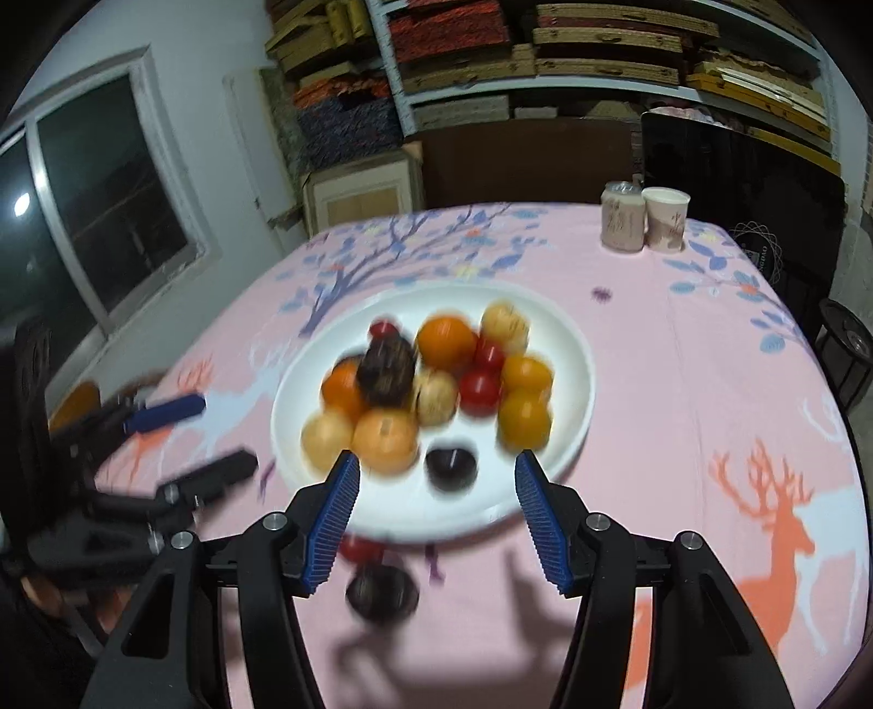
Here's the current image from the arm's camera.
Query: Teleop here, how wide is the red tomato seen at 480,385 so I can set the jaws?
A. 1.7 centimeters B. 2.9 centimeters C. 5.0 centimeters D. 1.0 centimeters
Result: B
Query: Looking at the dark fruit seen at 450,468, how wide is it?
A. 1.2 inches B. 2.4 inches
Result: A
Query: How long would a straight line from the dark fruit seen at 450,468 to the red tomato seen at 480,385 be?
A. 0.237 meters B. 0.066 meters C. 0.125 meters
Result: B
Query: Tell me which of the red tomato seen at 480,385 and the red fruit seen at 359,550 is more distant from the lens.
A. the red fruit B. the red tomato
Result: B
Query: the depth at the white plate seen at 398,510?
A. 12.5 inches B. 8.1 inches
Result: B
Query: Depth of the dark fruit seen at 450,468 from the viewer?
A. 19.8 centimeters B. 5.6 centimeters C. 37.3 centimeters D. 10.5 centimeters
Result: A
